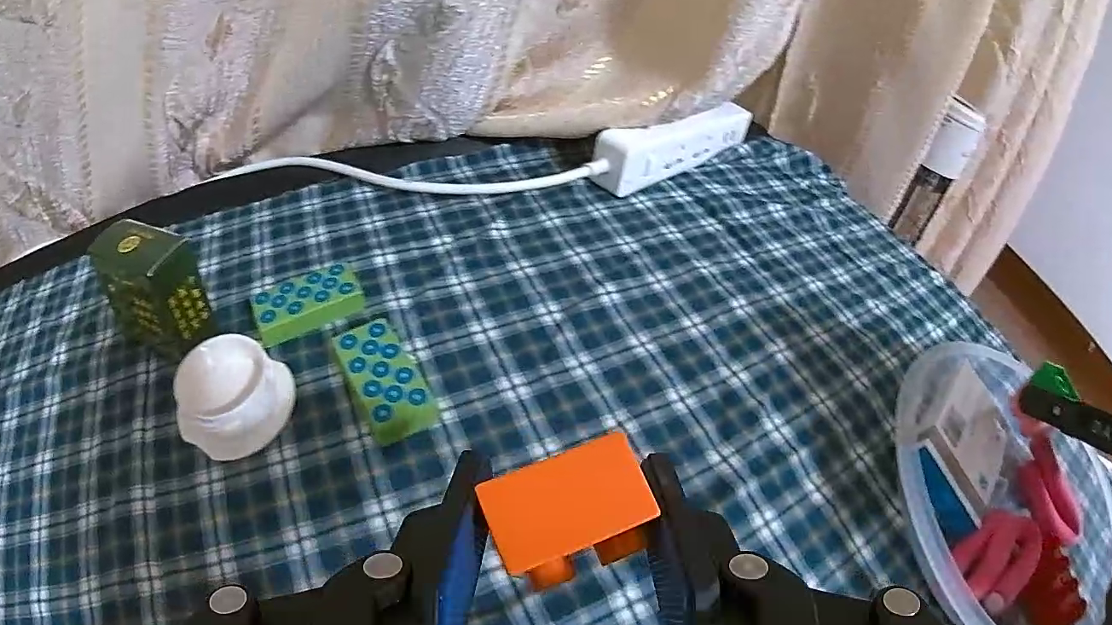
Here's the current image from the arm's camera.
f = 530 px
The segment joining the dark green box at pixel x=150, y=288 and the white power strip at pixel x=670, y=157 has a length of 36.3 centimeters.
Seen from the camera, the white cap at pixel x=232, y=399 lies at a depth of 19.7 centimeters.
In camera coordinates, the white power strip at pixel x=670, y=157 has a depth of 39.2 centimeters.
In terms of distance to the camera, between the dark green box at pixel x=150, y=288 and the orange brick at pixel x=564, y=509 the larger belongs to the dark green box.
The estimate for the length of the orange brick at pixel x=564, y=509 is 3.1 centimeters.
